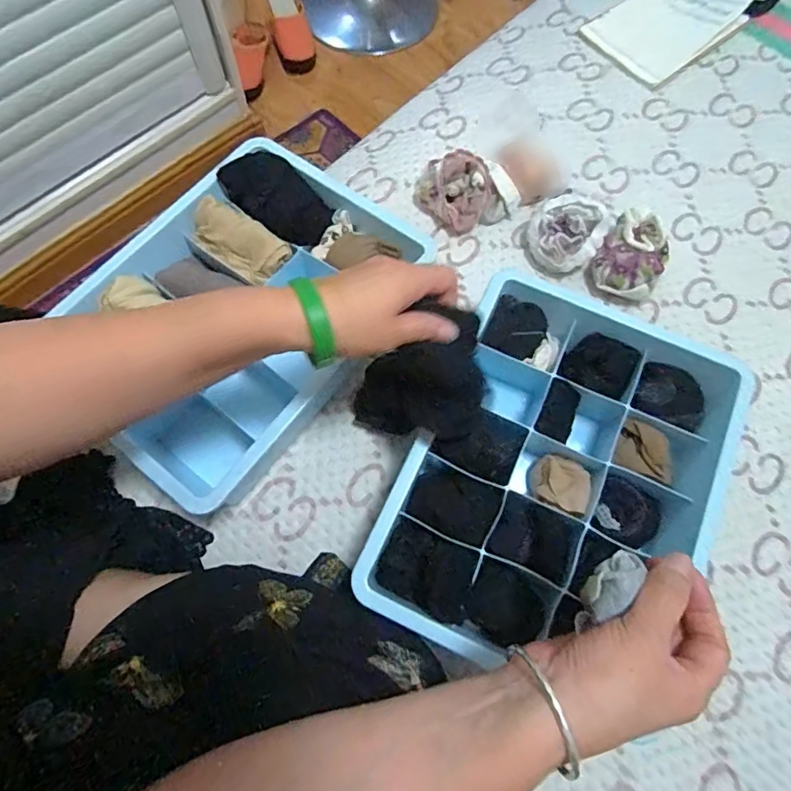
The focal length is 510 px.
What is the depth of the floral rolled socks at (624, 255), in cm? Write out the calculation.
Opposite edges: (654, 214), (608, 294)
Real span ≈ 9.5 cm
Apparent span = sqrt((654 - 608)^2 + (294 - 214)^2) = 92 px
Depth = focal length * real span / apparent span = 510 * 9.5 / 92 = 52.7 cm
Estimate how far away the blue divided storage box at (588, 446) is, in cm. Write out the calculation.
Opposite edges: (647, 323), (481, 667)
Real span ≈ 32.0 cm
Apparent span = sqrt((647 - 481)^2 + (667 - 323)^2) = 382 px
Depth = focal length * real span / apparent span = 510 * 32.0 / 382 = 42.7 cm
